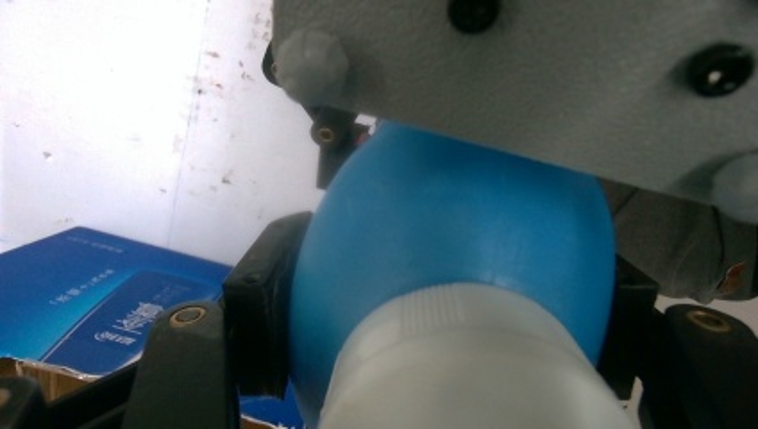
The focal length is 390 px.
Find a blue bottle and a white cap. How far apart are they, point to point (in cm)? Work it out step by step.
Blue bottle: at (446, 211), depth ≈ 6.6 cm
White cap: at (458, 360), depth ≈ 4.8 cm
Difference across the image ≈ 1.9 cm
Depth difference = 6.6 - 4.8 = 1.8 cm
Distance = √(difference across the image² + depth difference²) = √(1.9² + 1.8²) = 2.6 cm
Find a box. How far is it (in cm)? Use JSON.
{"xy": [90, 283], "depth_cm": 27.8}
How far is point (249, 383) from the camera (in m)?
0.08
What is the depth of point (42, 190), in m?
0.34
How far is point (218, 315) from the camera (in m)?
0.07
